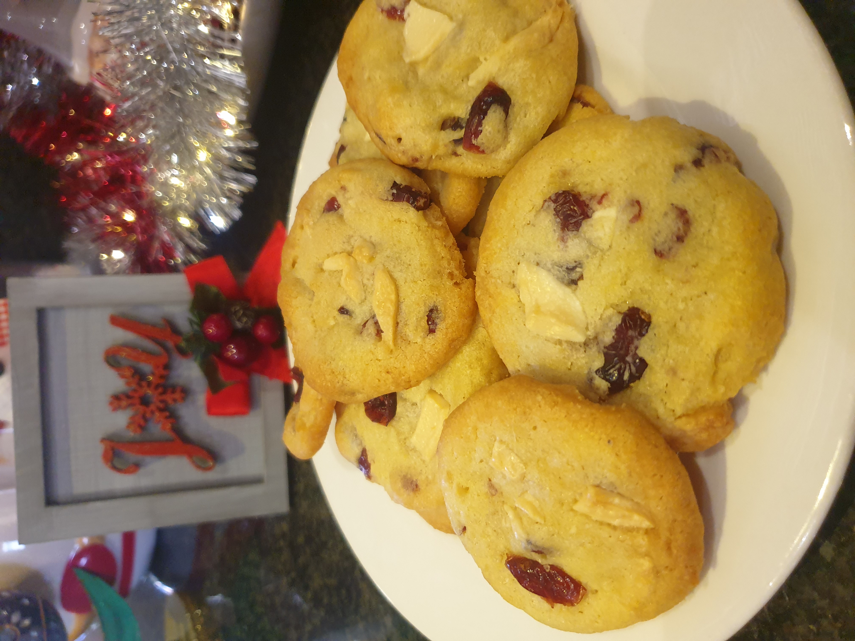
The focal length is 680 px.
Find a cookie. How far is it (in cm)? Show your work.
Position in the image: (635, 272)
Opposite edges: (532, 151), (738, 390)
Apparent size = √((738 − 532)² + (390 − 151)²) = 316 px
Real size ≈ 6.8 cm
Depth = focal length × real size ÷ apparent size = 680 × 6.8 ÷ 316 = 14.6 cm
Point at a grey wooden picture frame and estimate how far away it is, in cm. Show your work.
Position in the image: (135, 505)
Opposite edges: (7, 284), (232, 518)
Apparent size = √((232 − 7)² + (518 − 284)²) = 325 px
Real size ≈ 11.3 cm
Depth = focal length × real size ÷ apparent size = 680 × 11.3 ÷ 325 = 23.6 cm
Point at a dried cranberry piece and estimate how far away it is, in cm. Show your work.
Position in the image: (625, 351)
Opposite edges: (612, 393), (639, 308)
Apparent size = √((639 − 612)² + (393 − 308)²) = 89 px
Real size ≈ 1.9 cm
Depth = focal length × real size ÷ apparent size = 680 × 1.9 ÷ 89 = 14.5 cm
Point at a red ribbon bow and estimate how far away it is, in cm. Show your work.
Position in the image: (256, 297)
Opposite edges: (238, 414), (278, 222)
Apparent size = √((278 − 238)² + (414 − 222)²) = 196 px
Real size ≈ 7.1 cm
Depth = focal length × real size ÷ apparent size = 680 × 7.1 ÷ 196 = 24.6 cm
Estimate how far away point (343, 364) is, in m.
0.175
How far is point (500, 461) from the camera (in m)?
0.152
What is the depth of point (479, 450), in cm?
15.7
